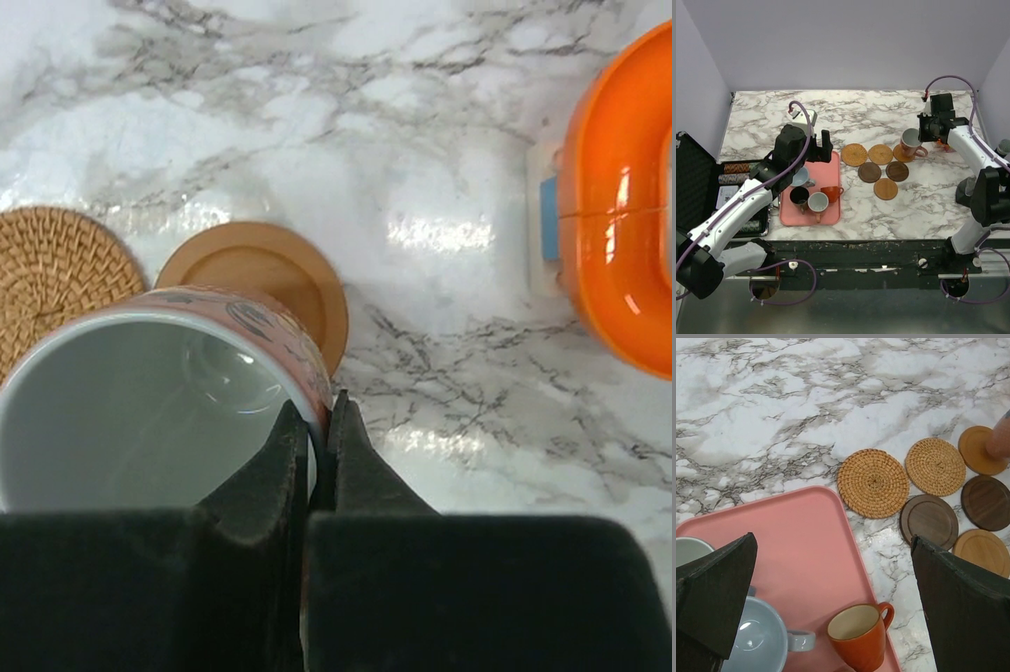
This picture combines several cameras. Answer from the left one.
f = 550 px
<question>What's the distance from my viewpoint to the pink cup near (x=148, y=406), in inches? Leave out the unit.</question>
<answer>7.2</answer>
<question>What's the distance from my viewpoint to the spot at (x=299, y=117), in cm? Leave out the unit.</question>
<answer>24.1</answer>
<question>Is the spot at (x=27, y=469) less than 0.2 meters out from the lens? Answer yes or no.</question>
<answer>Yes</answer>
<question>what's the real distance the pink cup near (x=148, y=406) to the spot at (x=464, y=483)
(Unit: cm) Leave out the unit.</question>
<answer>15.8</answer>
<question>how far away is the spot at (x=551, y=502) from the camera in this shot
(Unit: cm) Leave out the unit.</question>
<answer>26.8</answer>
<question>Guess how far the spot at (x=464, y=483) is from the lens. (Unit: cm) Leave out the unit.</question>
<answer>26.8</answer>
